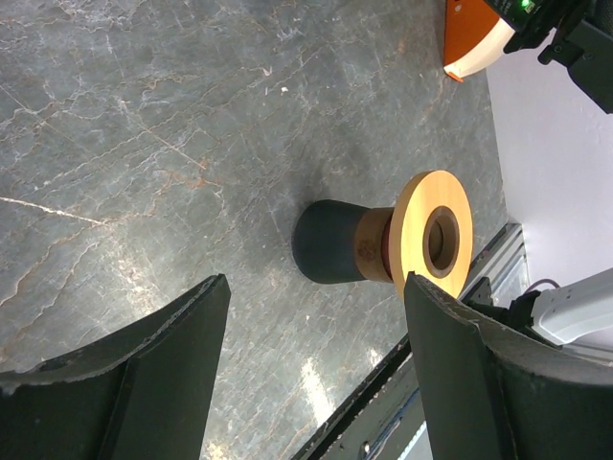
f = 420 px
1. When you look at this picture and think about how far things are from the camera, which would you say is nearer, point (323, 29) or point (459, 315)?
Point (459, 315).
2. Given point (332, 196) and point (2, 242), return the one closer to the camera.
Point (2, 242).
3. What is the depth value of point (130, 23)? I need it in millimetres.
Around 308 mm.
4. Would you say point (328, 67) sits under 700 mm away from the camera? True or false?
True.
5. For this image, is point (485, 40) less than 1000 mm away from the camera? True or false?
True.
